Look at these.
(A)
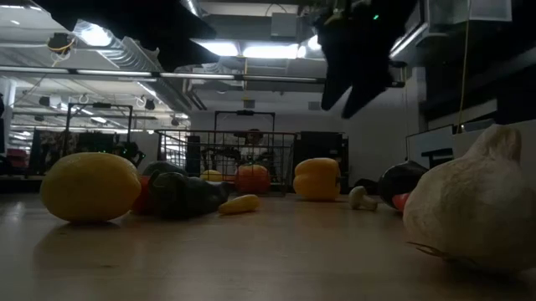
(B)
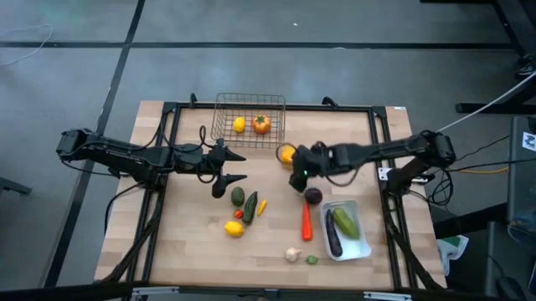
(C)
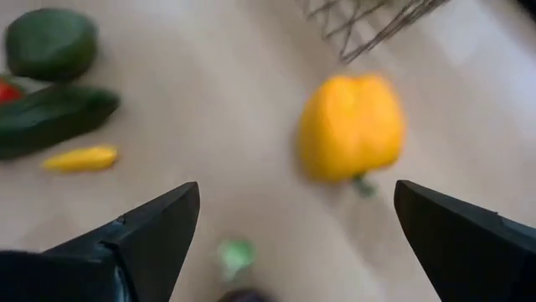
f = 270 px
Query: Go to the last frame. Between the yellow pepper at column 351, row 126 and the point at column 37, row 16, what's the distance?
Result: 0.261 metres.
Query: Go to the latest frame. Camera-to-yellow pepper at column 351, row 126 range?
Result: 0.184 metres.
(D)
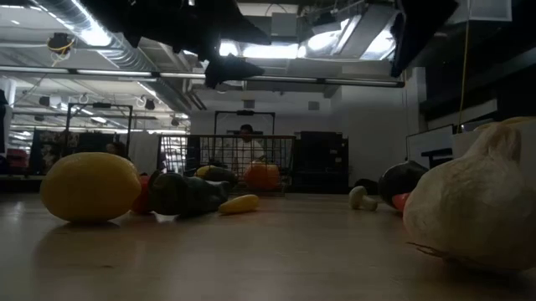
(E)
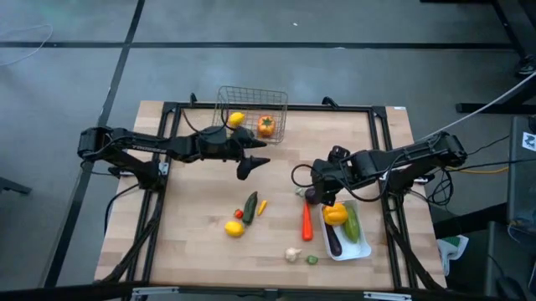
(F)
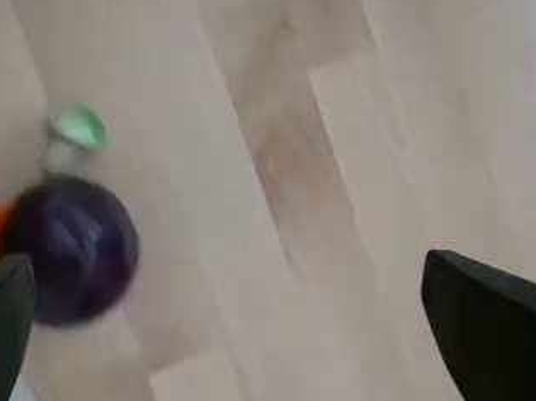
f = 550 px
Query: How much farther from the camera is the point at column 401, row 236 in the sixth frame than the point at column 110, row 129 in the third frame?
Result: 0.097 metres.
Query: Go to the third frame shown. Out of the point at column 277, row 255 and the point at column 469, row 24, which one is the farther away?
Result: The point at column 469, row 24.
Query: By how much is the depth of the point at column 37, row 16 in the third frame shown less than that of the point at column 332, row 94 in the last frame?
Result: 0.111 metres.
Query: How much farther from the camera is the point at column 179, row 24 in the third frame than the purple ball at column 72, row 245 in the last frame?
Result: 0.047 metres.
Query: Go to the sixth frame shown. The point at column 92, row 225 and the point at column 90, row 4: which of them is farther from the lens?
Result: The point at column 90, row 4.
